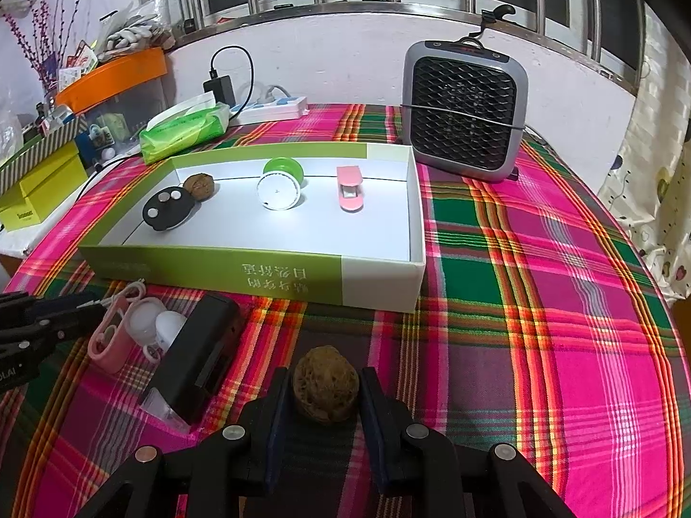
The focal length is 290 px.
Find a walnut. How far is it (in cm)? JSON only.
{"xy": [327, 381], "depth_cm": 10.3}
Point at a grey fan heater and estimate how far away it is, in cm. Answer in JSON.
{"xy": [465, 94], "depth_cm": 18.1}
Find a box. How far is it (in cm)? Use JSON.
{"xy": [324, 271], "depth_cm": 13.5}
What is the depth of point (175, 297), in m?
0.17
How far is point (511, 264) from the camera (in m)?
0.17
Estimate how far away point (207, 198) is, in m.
0.24
